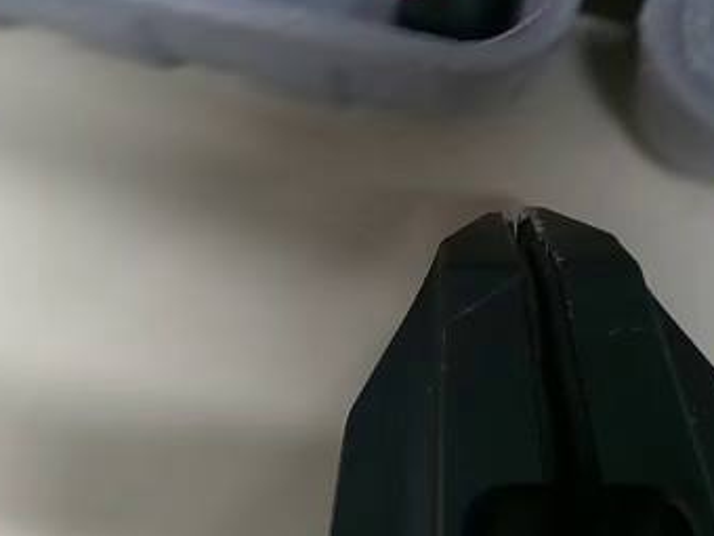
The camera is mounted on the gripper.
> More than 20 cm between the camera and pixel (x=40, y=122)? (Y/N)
N
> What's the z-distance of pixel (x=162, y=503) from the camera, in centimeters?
The depth is 10.0 cm.
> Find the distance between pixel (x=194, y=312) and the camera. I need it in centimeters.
Somewhere near 10.6 cm.
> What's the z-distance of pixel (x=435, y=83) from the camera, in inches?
3.9 in.
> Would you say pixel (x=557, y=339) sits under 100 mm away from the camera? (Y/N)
Y
